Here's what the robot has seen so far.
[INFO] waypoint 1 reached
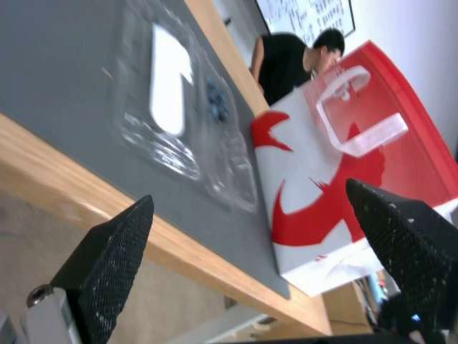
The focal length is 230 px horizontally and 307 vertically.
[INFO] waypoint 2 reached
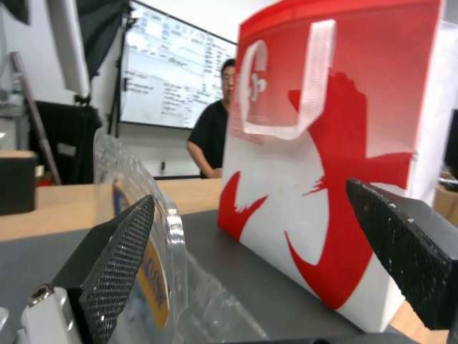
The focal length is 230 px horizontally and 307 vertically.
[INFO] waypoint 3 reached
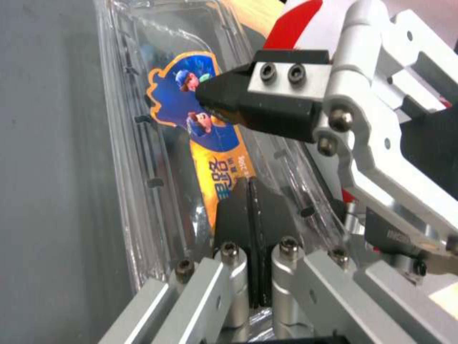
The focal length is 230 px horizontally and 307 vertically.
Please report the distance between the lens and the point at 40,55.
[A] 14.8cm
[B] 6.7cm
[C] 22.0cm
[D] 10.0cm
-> [A]
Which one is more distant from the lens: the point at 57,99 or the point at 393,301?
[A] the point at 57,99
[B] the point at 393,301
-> [A]
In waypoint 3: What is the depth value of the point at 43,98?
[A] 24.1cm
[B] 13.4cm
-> [B]
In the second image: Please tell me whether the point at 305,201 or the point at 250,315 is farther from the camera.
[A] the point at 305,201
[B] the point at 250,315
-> [A]
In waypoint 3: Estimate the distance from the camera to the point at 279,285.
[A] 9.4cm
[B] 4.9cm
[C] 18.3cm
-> [A]
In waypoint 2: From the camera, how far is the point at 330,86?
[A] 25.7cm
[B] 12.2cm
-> [A]
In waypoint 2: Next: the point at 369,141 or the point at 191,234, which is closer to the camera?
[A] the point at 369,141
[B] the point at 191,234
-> [A]
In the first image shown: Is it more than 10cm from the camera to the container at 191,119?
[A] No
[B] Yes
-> [B]
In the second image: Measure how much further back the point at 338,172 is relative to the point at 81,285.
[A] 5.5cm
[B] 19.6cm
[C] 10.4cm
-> [B]
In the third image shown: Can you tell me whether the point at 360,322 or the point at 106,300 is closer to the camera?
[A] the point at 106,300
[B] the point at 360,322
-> [B]
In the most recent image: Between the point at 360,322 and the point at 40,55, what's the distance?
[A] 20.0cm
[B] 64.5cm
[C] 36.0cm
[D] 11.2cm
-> [A]
